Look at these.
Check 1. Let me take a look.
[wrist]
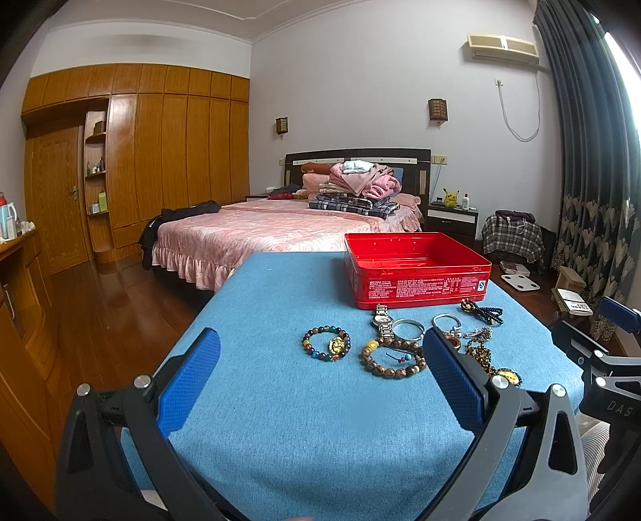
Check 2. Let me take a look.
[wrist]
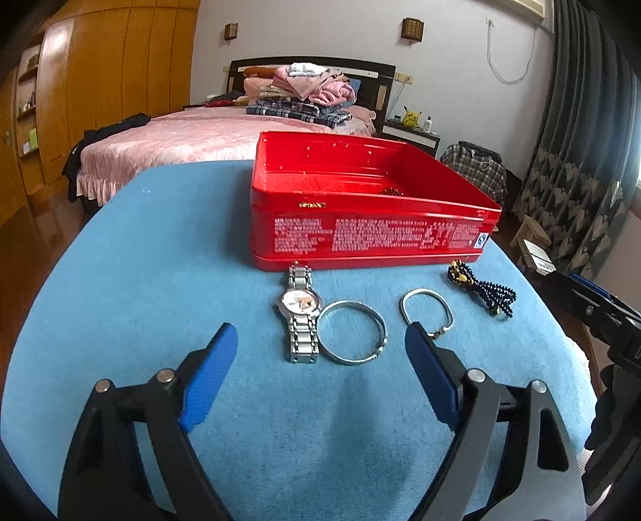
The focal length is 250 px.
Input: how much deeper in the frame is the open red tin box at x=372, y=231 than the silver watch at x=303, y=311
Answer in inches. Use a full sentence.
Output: The front-to-back separation from the silver watch at x=303, y=311 back to the open red tin box at x=372, y=231 is 1.0 inches.
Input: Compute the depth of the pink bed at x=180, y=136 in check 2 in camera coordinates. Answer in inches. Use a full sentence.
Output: The pink bed at x=180, y=136 in check 2 sits 29.0 inches from the camera.
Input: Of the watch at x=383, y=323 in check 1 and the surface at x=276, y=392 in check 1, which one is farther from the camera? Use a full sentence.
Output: From the camera's viewpoint, the farther of the surface at x=276, y=392 in check 1 and the watch at x=383, y=323 in check 1 is the watch at x=383, y=323 in check 1.
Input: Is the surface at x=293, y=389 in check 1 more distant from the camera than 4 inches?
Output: Yep
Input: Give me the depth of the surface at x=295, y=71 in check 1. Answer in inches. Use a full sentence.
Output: The depth of the surface at x=295, y=71 in check 1 is 106.1 inches.
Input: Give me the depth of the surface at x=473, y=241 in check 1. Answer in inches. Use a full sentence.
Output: As far as I can tell, the surface at x=473, y=241 in check 1 is 74.0 inches from the camera.
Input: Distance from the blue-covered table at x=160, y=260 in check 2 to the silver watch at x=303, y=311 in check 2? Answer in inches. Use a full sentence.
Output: The silver watch at x=303, y=311 in check 2 and the blue-covered table at x=160, y=260 in check 2 sit about 5.3 inches from each other.
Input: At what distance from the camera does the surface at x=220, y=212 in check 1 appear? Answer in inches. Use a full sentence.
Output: The estimated depth of the surface at x=220, y=212 in check 1 from the camera is 70.6 inches.
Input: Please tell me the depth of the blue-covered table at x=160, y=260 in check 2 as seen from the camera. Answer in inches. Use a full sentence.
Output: Measured from the camera, the blue-covered table at x=160, y=260 in check 2 is 7.1 inches away.
